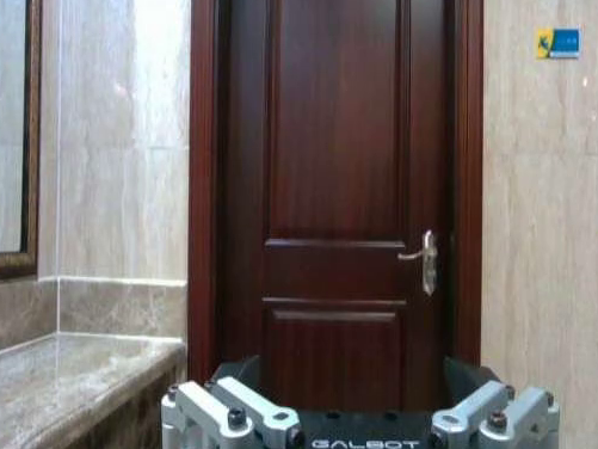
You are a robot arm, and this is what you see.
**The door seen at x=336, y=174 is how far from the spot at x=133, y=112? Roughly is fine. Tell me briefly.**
Around 24 inches.

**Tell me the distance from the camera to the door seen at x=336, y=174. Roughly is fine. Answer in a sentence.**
It's roughly 47 inches from the lens.

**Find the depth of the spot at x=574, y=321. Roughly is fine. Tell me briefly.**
Maybe 40 inches.

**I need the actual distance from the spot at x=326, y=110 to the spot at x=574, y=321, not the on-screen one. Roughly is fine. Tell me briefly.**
About 34 inches, straight-line.

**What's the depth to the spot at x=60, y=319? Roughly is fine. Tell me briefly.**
Somewhere near 44 inches.

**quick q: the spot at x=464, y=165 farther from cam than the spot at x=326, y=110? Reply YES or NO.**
NO.

